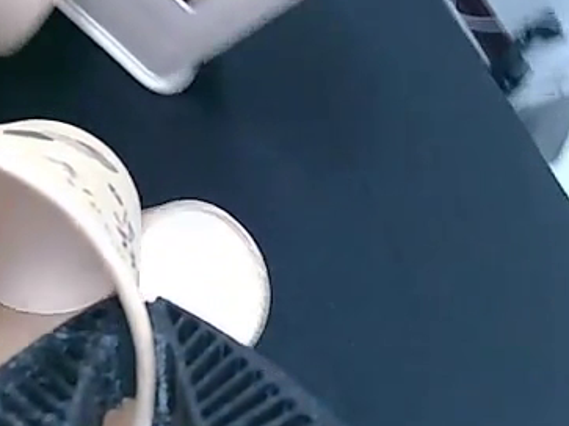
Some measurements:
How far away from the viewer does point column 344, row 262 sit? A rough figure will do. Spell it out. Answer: Thirty-nine centimetres.
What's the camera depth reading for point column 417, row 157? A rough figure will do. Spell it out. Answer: Forty-five centimetres.
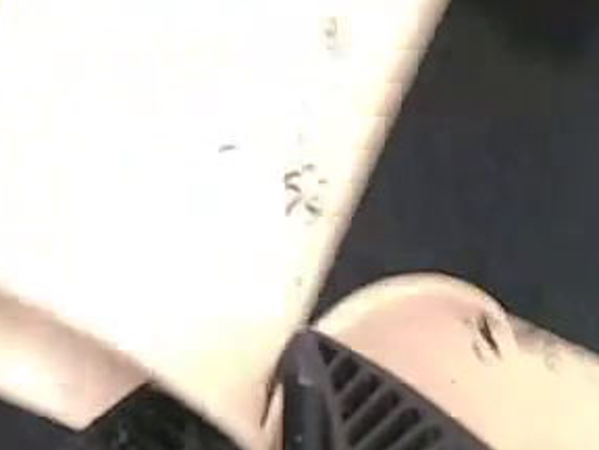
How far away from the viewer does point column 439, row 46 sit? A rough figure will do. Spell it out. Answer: Twenty-one centimetres.
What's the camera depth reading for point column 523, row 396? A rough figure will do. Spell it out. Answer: Sixteen centimetres.
